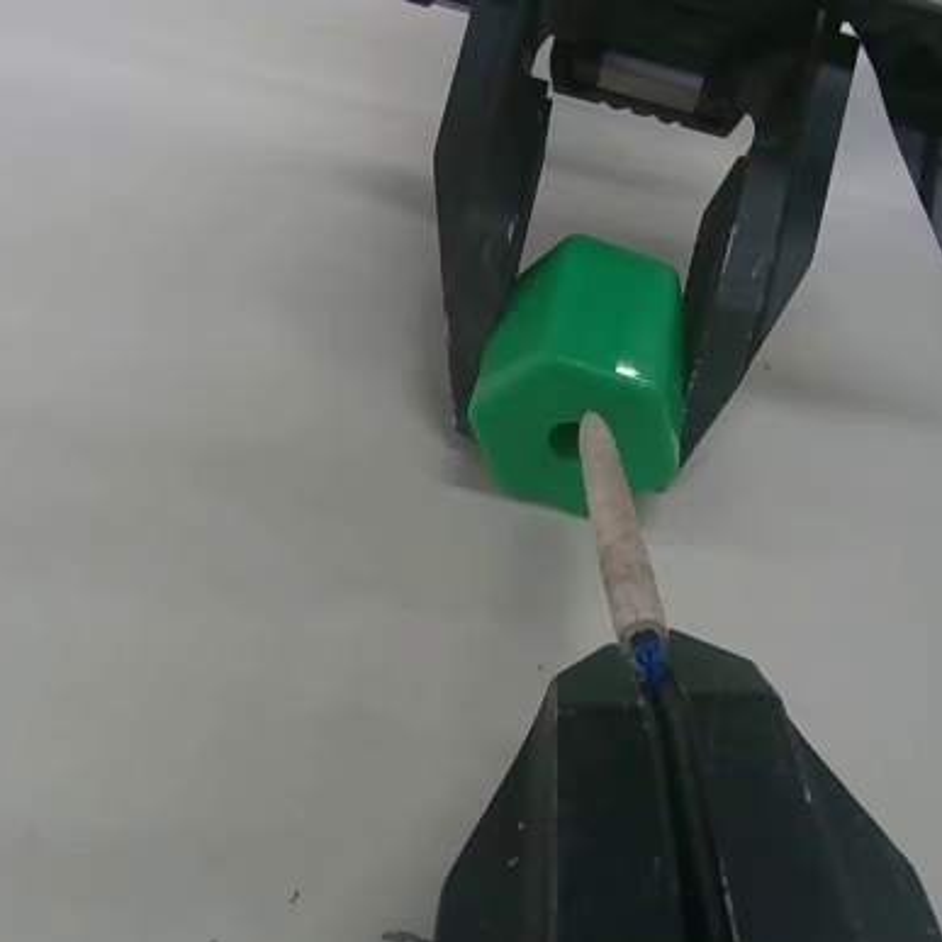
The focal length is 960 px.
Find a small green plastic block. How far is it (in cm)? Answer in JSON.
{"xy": [587, 339], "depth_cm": 13.8}
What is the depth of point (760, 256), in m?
0.146
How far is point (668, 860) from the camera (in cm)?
6.3
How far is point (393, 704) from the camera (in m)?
0.122
